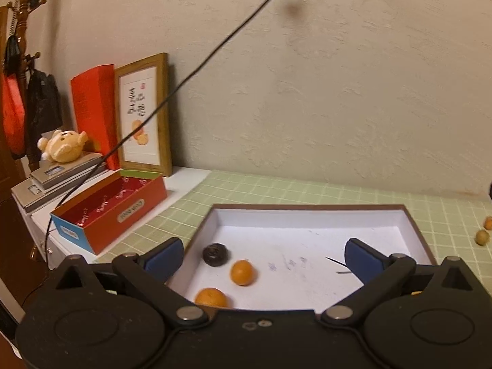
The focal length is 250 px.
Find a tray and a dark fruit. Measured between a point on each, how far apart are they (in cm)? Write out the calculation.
Tray: at (306, 218), depth ≈ 40.9 cm
Dark fruit: at (214, 254), depth ≈ 34.3 cm
Gap across the image ≈ 14.4 cm
Depth gap = 40.9 - 34.3 = 6.6 cm
Straight-line distance = sqrt(gap across the image^2 + depth gap^2) = sqrt(14.4^2 + 6.6^2) = 15.8 cm
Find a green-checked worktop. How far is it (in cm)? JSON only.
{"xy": [238, 188], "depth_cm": 56.2}
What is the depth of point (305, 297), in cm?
28.6
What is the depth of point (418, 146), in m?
0.468
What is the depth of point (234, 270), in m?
0.309
